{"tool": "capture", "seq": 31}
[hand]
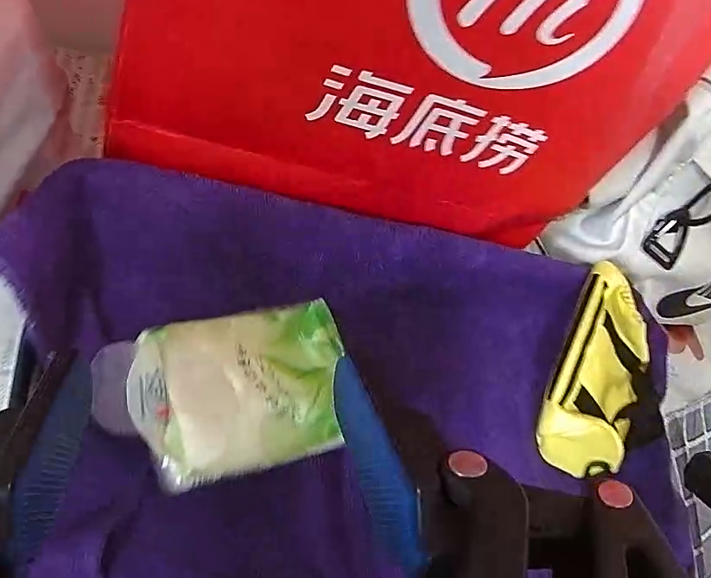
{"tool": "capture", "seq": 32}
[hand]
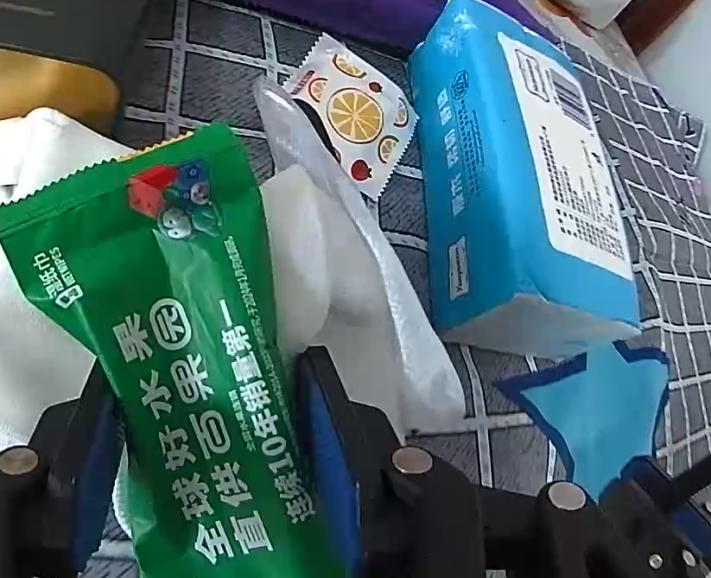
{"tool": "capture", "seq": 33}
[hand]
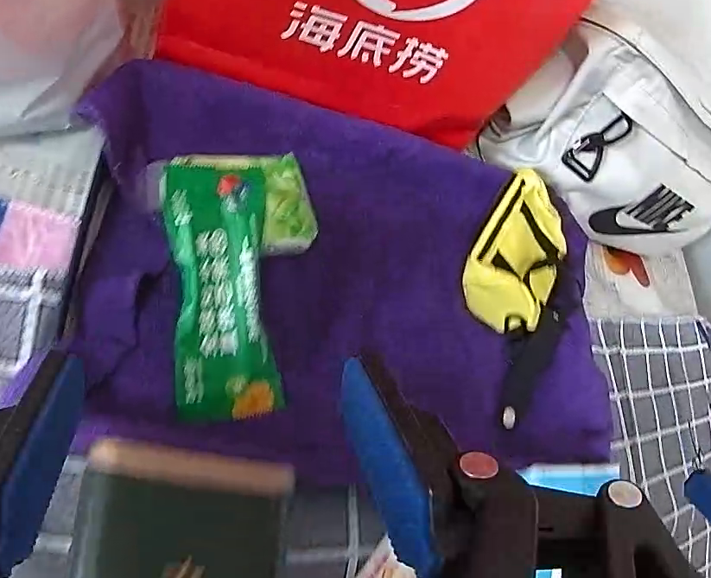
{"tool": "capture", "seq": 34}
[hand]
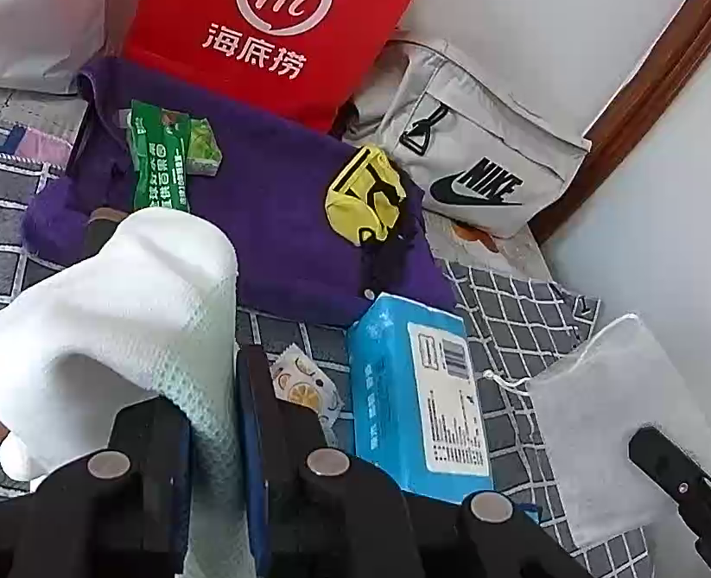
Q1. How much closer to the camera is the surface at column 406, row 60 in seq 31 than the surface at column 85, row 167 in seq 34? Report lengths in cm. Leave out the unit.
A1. 18.8

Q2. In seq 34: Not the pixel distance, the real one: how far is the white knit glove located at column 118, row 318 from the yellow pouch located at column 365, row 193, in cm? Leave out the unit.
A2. 44.2

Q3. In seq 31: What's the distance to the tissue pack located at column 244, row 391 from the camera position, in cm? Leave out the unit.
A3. 16.8

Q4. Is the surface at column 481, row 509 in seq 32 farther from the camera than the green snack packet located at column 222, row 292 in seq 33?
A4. no

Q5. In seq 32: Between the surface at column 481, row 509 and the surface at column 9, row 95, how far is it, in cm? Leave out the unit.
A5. 14.9

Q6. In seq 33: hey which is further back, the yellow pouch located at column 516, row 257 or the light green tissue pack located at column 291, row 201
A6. yellow pouch

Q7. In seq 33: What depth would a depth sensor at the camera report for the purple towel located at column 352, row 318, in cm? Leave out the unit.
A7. 30.3

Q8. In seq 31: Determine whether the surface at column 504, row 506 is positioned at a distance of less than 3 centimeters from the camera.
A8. no

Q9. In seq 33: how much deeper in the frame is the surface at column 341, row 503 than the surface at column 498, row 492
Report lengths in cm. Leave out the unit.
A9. 18.5

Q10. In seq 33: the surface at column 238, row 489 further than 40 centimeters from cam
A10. no

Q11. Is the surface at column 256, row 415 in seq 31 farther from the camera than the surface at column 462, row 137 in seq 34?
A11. no

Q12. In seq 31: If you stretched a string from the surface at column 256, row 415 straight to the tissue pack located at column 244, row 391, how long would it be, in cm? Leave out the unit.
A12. 0.9

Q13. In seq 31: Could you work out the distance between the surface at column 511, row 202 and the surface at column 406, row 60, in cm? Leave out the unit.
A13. 10.2

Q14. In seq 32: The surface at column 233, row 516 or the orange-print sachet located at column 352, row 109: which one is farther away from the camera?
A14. orange-print sachet located at column 352, row 109

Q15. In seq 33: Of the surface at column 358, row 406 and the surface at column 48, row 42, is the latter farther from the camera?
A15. yes

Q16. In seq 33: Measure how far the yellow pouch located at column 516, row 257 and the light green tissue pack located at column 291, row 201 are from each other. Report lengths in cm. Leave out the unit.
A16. 16.5

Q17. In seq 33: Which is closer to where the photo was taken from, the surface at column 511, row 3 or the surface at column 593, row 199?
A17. surface at column 511, row 3

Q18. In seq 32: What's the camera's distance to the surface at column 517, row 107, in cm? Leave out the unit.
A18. 20.8

